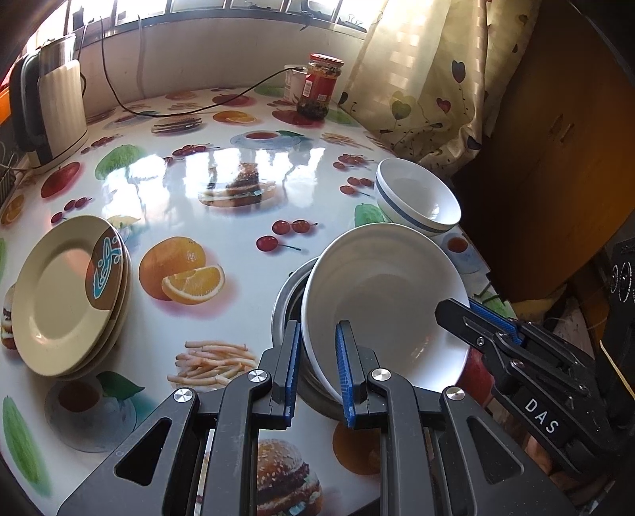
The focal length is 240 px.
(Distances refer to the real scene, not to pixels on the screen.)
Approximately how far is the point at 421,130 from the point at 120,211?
2.176 feet

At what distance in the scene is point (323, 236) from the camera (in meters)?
0.25

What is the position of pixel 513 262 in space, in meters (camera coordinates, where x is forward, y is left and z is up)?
(0.758, -0.812, 0.013)

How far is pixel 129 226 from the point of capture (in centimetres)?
19.4

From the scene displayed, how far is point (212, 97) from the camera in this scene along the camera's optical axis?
413 mm

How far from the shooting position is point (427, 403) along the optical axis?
0.07 meters

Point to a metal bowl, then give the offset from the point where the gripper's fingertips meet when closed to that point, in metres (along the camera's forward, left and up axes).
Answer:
(287, 293), offset (0.030, 0.018, 0.016)

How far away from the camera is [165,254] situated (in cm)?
19.0

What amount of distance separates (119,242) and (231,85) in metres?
0.55

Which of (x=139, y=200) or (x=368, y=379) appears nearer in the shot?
(x=368, y=379)

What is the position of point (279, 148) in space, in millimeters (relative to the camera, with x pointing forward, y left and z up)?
(328, 53, 174)

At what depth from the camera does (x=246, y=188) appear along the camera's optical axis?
0.26 meters

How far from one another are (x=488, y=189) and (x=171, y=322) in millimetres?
1104

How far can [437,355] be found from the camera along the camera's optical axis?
13.8 centimetres

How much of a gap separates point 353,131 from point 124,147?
0.42 metres

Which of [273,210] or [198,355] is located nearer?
[198,355]

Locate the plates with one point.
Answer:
(71, 293)

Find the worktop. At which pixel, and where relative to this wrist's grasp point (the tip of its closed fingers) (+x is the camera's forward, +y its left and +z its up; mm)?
(237, 246), offset (86, 71, 53)

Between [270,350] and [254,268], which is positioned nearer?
[270,350]

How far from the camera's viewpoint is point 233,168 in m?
0.28
